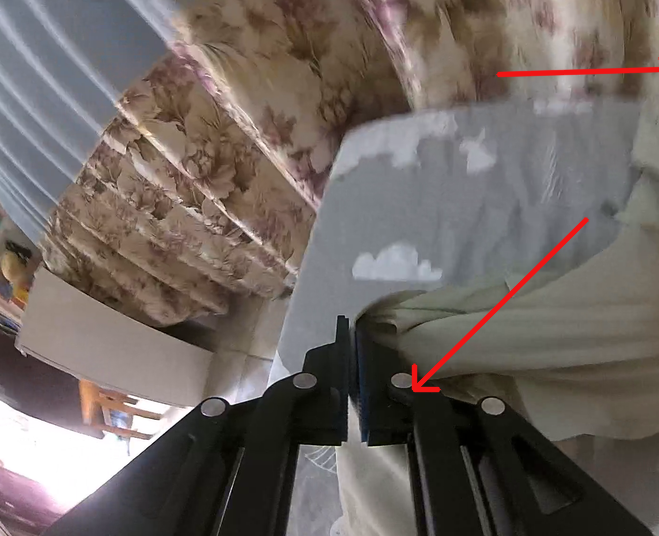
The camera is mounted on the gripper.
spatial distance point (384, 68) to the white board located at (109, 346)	48.4 inches
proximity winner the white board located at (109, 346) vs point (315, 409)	point (315, 409)
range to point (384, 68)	14.3 inches
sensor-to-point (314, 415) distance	2.7 inches
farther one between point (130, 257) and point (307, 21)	point (130, 257)
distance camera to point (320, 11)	10.9 inches
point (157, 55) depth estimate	12.5 inches
